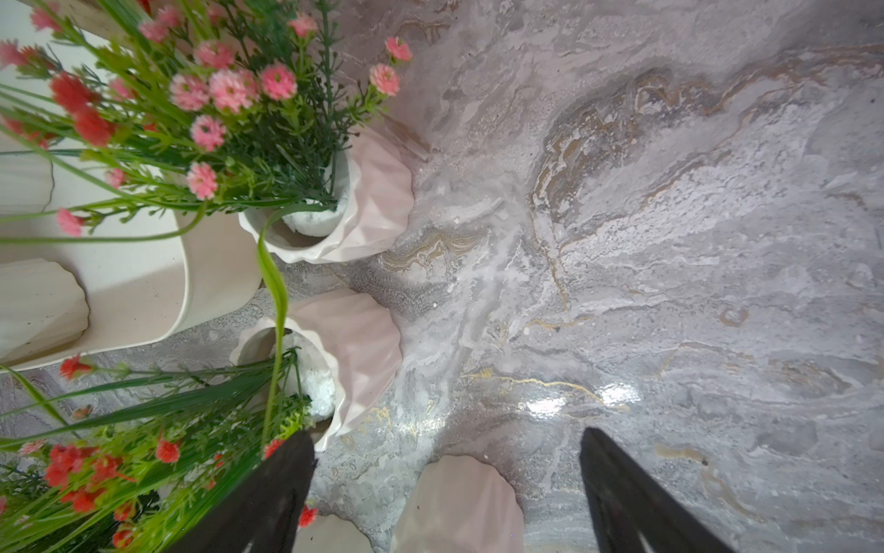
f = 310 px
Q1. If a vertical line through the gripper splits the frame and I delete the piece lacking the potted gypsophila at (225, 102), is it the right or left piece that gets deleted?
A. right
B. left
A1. A. right

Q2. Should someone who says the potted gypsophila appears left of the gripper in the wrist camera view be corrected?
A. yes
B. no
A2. B. no

